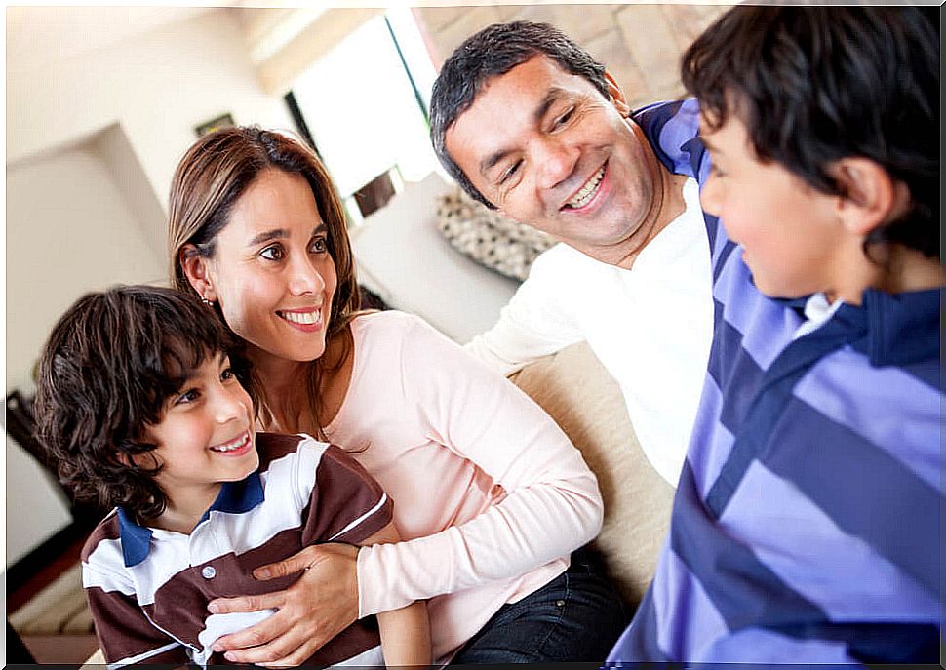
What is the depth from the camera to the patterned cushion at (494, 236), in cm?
147.9
